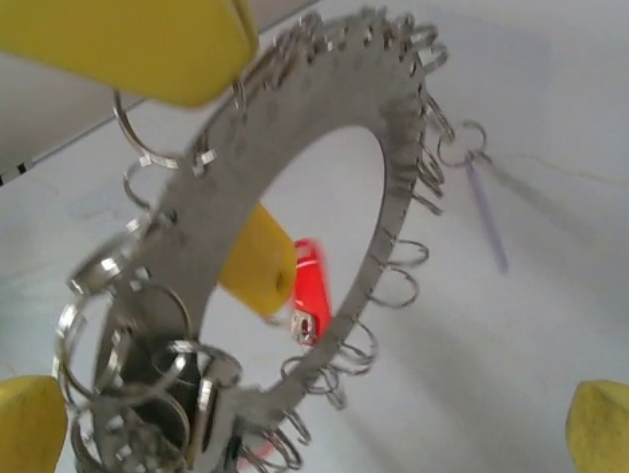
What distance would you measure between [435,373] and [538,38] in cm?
36.2

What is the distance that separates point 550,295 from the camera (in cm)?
31.0

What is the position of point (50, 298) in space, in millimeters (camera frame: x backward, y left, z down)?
(-427, 216, 50)

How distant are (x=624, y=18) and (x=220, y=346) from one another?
1.526 feet

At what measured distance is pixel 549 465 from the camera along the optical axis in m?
0.251

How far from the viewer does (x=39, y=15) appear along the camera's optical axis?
66mm

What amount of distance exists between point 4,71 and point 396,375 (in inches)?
23.18

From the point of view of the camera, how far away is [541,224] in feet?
1.139

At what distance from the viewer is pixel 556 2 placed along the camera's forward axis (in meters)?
0.532

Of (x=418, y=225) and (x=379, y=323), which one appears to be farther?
(x=418, y=225)

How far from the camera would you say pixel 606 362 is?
0.904 feet

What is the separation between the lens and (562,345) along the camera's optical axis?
0.288m

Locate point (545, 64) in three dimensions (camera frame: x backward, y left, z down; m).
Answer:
(-0.464, -0.206, -0.153)

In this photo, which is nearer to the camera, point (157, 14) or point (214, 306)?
point (157, 14)

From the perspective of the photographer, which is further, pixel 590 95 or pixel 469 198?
pixel 590 95

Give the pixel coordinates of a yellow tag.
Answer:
[257,256]

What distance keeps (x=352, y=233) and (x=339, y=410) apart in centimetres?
13.4

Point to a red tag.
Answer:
[308,283]

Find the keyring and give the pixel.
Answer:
[188, 236]

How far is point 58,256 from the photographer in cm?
46.3
